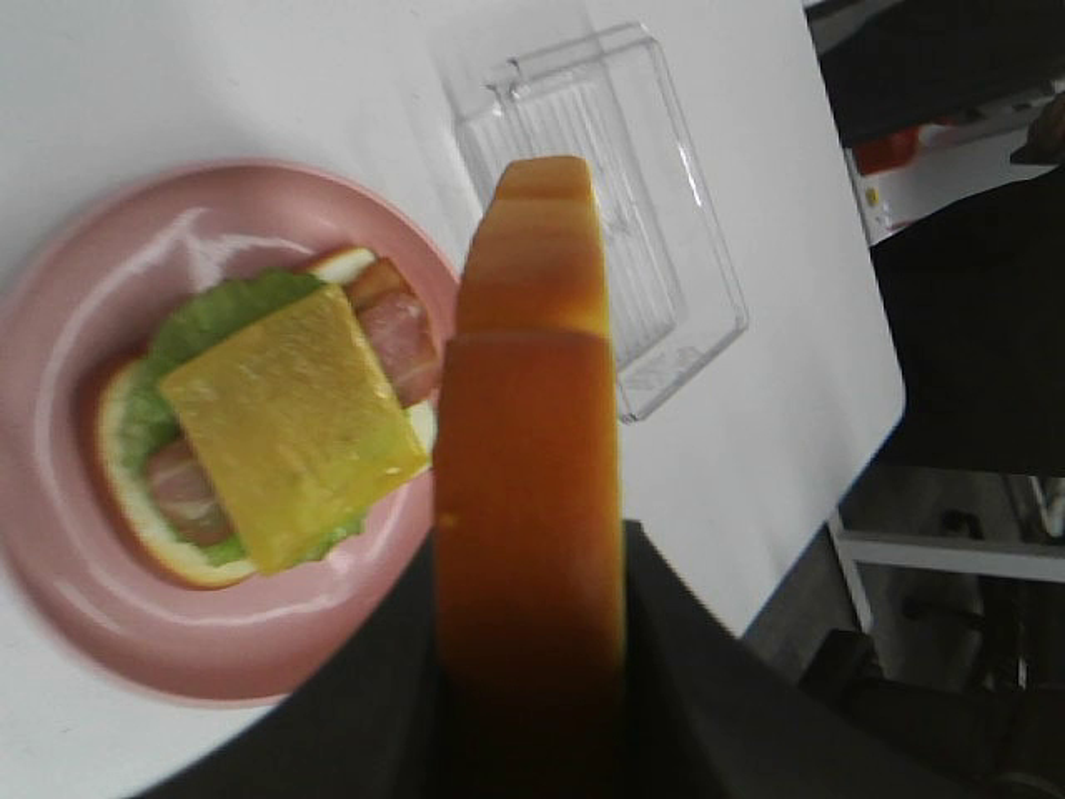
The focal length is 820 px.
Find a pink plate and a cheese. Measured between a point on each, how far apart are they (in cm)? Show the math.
Pink plate: at (190, 228), depth ~ 32.0 cm
Cheese: at (290, 415), depth ~ 30.7 cm
Offset in the image plane ~ 8.3 cm
Depth offset = 32.0 - 30.7 = 1.3 cm
Straight-line distance = sqrt(offset in the image plane**2 + depth offset**2) = sqrt(8.3**2 + 1.3**2) = 8.4 cm
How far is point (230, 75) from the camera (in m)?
0.35
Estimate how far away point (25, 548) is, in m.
0.27
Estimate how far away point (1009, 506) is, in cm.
308.9
